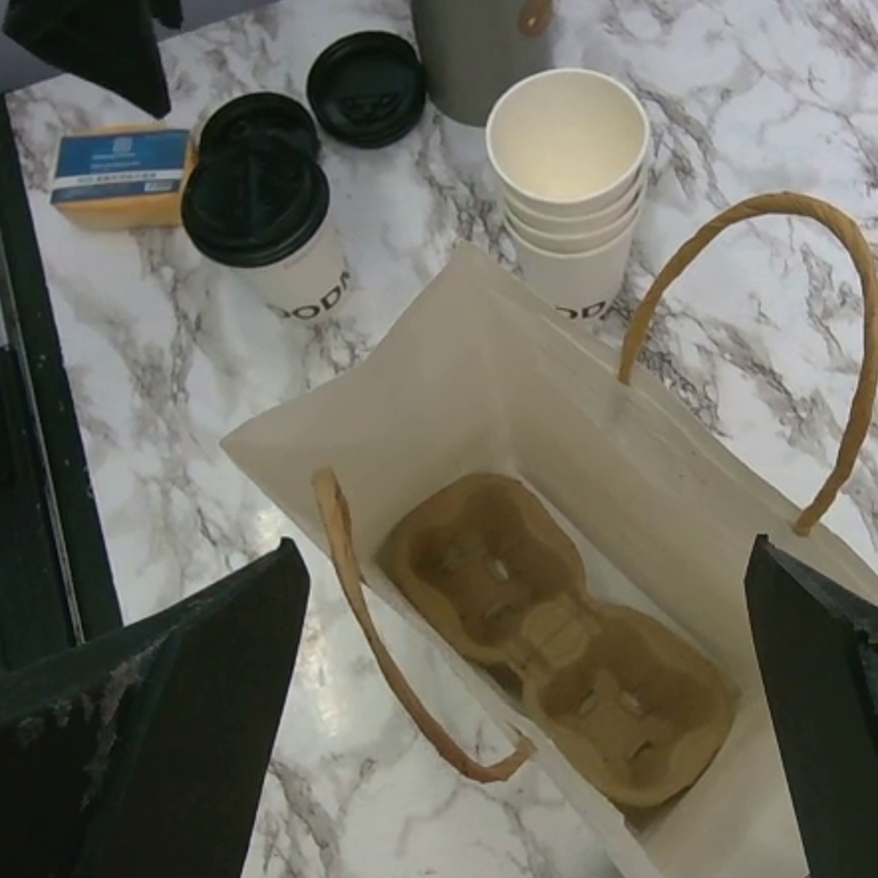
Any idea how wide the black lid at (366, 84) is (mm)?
92
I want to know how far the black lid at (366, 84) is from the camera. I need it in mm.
615
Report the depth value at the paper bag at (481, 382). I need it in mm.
366
